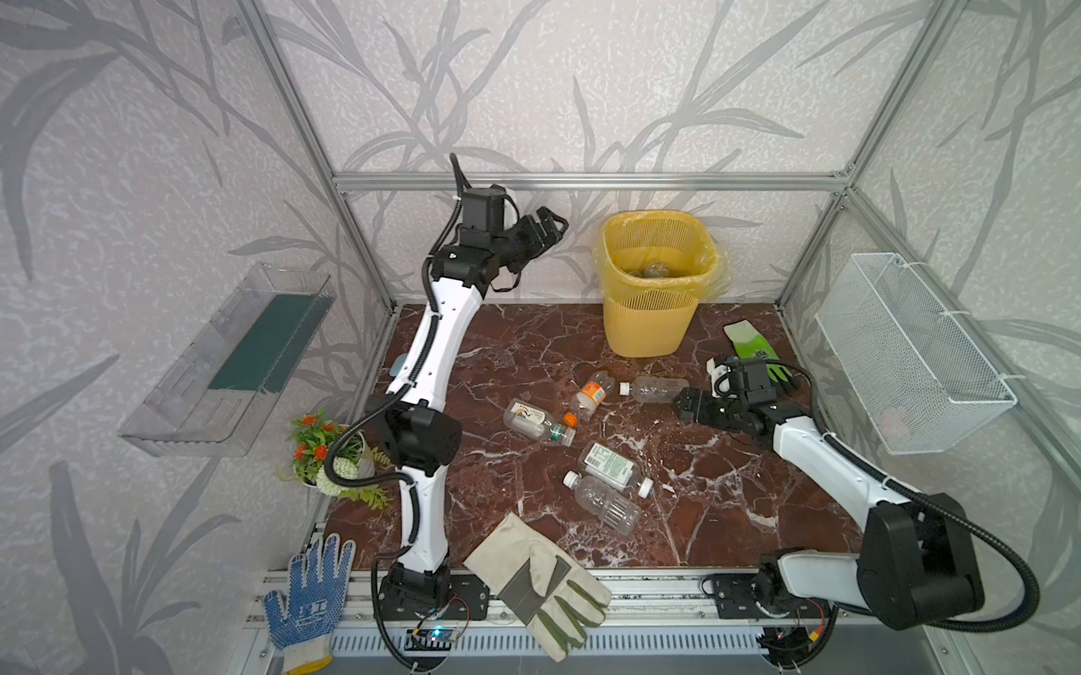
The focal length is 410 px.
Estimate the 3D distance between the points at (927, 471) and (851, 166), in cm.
66.4
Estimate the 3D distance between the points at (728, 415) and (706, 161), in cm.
59.1
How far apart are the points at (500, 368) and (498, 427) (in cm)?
17.3
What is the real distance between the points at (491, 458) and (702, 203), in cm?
80.6
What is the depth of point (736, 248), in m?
1.156
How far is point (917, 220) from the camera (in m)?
0.815
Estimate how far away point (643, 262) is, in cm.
113.2
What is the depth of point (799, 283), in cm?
119.5
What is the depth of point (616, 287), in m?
0.900
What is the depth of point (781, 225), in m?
1.098
